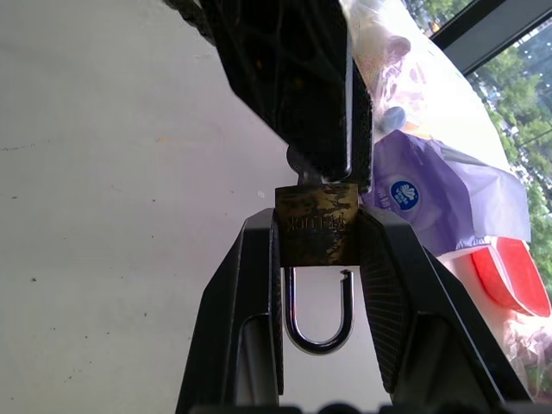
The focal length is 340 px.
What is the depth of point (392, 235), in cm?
7.4
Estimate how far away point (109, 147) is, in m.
0.191
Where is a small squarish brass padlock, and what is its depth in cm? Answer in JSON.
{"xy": [316, 216], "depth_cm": 9.3}
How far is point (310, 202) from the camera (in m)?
0.094
